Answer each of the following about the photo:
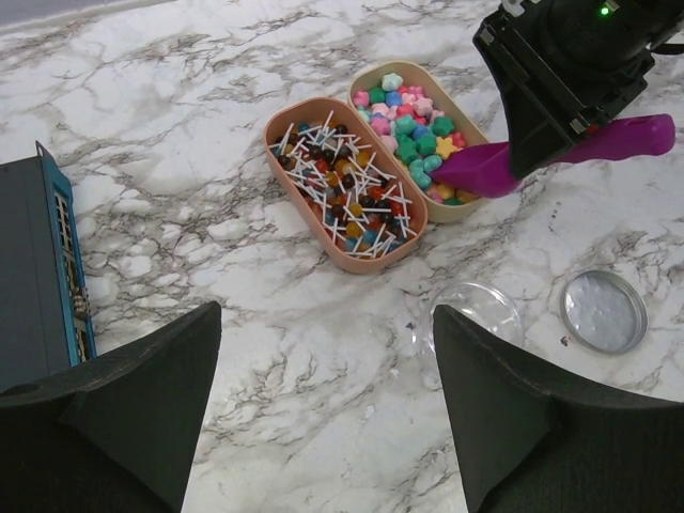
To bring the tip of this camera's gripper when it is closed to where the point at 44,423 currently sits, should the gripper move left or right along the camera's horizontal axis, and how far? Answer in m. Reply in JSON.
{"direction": "left", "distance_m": 0.038}

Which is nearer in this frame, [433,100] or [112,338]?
[112,338]

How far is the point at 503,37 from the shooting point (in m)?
0.258

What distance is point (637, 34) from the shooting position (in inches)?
8.63

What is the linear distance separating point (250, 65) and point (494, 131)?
0.303 meters

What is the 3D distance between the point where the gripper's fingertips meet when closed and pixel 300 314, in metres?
0.253

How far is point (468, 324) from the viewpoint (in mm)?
120

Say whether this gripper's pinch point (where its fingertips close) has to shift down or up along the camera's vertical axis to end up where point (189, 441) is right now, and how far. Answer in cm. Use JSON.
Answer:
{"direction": "down", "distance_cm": 3.3}

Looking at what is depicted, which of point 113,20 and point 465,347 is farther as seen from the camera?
point 113,20

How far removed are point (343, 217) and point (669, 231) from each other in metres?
0.368

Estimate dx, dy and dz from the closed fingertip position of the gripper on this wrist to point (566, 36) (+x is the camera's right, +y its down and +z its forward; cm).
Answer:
(13.5, -14.9, 9.0)

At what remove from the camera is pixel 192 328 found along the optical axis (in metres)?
0.121

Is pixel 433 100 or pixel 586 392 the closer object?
pixel 586 392

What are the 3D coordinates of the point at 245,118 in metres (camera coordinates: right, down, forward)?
(-0.114, -0.163, 0.475)

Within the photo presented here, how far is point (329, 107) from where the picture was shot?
1.467 ft

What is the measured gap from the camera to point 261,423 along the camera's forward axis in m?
0.360

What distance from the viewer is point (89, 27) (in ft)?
1.666

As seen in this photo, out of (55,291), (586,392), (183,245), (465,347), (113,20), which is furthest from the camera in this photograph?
(113,20)

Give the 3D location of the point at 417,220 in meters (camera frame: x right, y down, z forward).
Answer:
(0.071, -0.040, 0.413)

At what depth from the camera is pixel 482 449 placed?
0.098m

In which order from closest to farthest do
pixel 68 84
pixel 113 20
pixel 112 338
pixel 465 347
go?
pixel 465 347
pixel 112 338
pixel 68 84
pixel 113 20

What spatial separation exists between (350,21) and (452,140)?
0.749 ft

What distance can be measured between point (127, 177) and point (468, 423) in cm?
43.8

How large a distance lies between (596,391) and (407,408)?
0.319 metres

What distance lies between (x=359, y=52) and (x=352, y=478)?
18.84 inches

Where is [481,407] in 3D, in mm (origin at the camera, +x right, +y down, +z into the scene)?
(32, 34, 98)

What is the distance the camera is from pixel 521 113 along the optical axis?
0.980 feet
